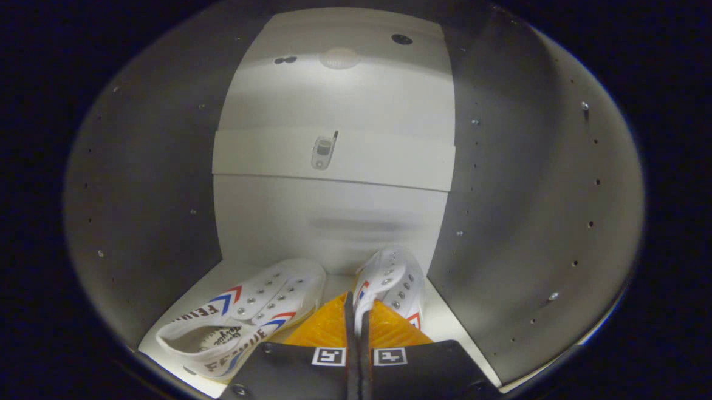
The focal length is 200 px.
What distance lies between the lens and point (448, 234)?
25.2cm

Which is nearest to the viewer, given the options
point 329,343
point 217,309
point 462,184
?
point 329,343

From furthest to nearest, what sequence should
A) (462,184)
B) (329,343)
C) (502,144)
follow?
(462,184), (502,144), (329,343)

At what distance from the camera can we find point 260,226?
0.263 metres

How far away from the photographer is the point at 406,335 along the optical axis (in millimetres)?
78

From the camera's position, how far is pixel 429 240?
0.921 feet

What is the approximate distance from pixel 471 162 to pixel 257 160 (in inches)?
10.94

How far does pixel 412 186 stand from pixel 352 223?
101 millimetres

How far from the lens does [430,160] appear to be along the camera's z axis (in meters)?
0.260

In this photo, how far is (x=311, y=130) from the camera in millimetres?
245

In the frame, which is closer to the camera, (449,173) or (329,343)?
(329,343)

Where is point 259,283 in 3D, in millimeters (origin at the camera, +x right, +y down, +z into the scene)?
(-107, 103, 183)

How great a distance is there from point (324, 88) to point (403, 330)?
31.0 cm

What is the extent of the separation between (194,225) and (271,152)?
15.8 cm

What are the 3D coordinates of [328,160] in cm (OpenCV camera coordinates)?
(-3.6, -5.9, 25.3)

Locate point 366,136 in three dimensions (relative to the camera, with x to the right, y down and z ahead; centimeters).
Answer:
(1.3, -9.6, 25.1)

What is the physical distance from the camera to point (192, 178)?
7.62 inches

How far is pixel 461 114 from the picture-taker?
230mm

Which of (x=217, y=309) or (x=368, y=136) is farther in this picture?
(x=368, y=136)

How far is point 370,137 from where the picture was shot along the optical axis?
25.1 cm

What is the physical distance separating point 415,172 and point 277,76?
0.262 metres

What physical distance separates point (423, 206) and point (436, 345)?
9.04 inches

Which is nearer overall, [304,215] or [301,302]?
[301,302]
